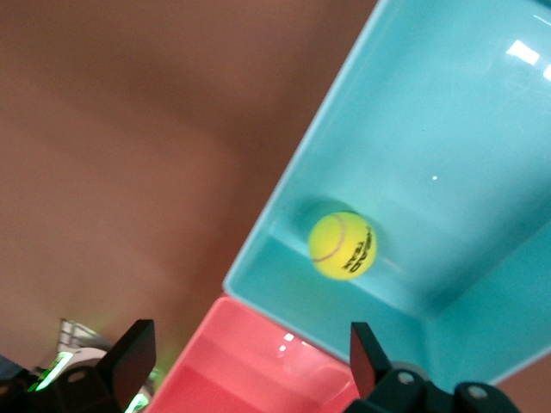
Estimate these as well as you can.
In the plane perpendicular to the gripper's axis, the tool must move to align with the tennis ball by 7.0 cm right and 1.3 cm up.
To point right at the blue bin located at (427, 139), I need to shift 14.8 cm right and 10.5 cm up.
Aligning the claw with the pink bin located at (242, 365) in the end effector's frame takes 4.1 cm left and 22.7 cm down.
